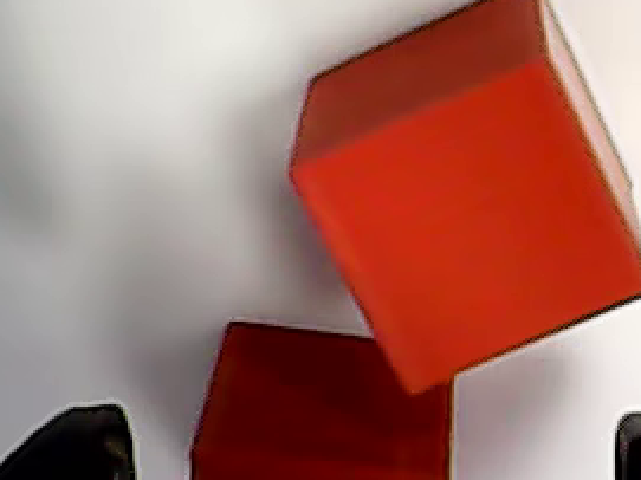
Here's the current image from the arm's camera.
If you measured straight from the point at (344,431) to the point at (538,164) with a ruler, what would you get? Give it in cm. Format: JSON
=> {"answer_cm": 3.0}
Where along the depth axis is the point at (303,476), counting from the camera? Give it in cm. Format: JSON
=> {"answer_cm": 10.4}
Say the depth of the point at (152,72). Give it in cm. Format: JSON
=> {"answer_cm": 11.0}
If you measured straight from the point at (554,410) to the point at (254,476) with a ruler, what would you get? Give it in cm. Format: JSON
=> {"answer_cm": 3.1}
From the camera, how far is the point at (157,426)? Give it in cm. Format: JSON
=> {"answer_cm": 12.4}
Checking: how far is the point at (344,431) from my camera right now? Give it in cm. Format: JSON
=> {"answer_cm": 10.7}
